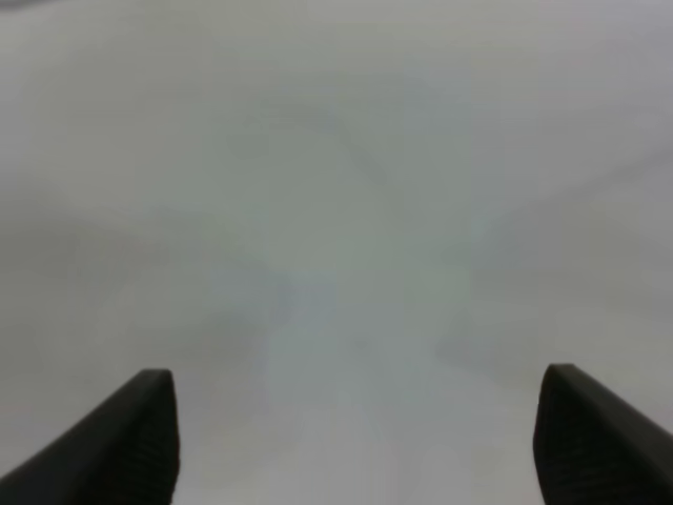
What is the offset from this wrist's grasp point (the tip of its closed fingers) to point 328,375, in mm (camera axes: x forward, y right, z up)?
(75, -8, -7)

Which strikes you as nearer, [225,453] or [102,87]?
[225,453]

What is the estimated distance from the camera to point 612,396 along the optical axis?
0.11 metres

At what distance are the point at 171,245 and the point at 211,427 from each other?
2.47 inches

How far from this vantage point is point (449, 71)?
0.22 metres

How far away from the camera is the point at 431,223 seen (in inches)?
8.18

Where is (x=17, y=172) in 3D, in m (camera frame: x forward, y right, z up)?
(0.238, -0.120, 0.031)

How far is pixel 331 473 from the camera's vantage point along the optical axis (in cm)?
19.1

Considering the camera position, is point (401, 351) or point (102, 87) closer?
point (401, 351)

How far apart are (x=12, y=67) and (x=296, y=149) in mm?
123

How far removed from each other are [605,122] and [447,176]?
0.05 metres

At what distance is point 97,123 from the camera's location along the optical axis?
0.24 m

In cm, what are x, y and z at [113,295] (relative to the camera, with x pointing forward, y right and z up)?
(21.7, -7.7, -1.3)

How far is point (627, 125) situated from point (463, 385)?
9.9 centimetres

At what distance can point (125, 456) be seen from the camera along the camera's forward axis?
0.10 m

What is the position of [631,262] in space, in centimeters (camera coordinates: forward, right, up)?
(19.5, 8.8, -0.2)

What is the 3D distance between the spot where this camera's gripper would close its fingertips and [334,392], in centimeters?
7.5

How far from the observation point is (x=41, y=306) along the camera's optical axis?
0.22 m

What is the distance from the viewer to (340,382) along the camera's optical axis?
198 mm

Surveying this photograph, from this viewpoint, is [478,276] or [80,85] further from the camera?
[80,85]

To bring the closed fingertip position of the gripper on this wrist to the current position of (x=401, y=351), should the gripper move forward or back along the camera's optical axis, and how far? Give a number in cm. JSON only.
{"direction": "forward", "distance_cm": 7.4}

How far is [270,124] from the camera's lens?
22.7 cm

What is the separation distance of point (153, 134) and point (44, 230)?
0.168ft

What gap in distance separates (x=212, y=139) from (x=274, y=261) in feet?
0.17

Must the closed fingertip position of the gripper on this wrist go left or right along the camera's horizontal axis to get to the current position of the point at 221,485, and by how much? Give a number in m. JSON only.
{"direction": "left", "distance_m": 0.040}
